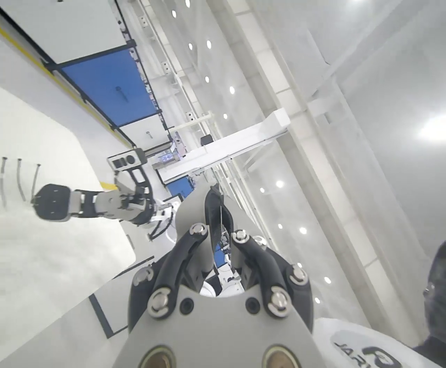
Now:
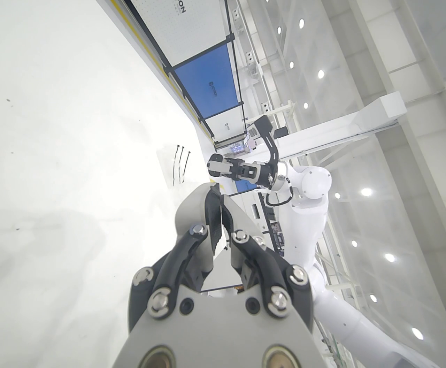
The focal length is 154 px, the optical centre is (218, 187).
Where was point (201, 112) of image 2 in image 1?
[112, 119]
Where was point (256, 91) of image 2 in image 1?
[178, 100]
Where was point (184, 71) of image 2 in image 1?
[76, 71]
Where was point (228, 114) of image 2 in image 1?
[146, 122]
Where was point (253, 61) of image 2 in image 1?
[170, 71]
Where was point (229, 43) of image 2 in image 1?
[131, 49]
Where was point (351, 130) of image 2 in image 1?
[260, 137]
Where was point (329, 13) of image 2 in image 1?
[228, 40]
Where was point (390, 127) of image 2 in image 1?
[284, 134]
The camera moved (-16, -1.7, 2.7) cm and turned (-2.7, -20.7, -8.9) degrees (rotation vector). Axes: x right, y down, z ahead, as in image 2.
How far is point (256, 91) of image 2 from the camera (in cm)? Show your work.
In image 1: (178, 100)
Lens distortion: small
Without the rotation = (178, 100) rotated by (2.7, 20.7, 8.9) degrees = (249, 90)
Shift in x = 249 - 256 = -7 px, too small to triangulate
Depth: about 440.5 cm
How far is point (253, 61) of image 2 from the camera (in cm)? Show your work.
In image 1: (170, 71)
Lens distortion: small
Without the rotation = (170, 71) rotated by (2.7, 20.7, 8.9) degrees = (245, 60)
Shift in x = 245 - 253 = -8 px, too small to triangulate
Depth: about 424.3 cm
